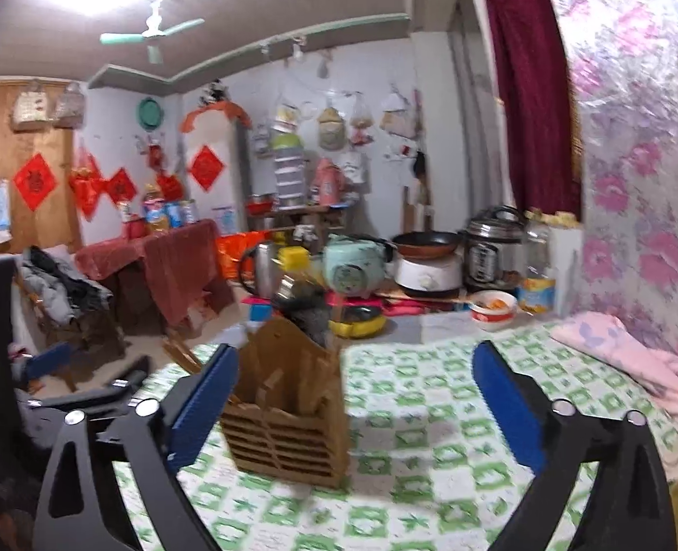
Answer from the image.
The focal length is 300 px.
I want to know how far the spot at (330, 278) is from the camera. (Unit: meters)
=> 1.055
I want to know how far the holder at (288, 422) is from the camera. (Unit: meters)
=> 0.275
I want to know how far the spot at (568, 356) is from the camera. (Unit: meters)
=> 0.447
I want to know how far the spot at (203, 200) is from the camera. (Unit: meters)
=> 2.453
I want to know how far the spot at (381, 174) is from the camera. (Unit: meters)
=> 2.398
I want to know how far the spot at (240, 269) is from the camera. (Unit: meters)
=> 1.157
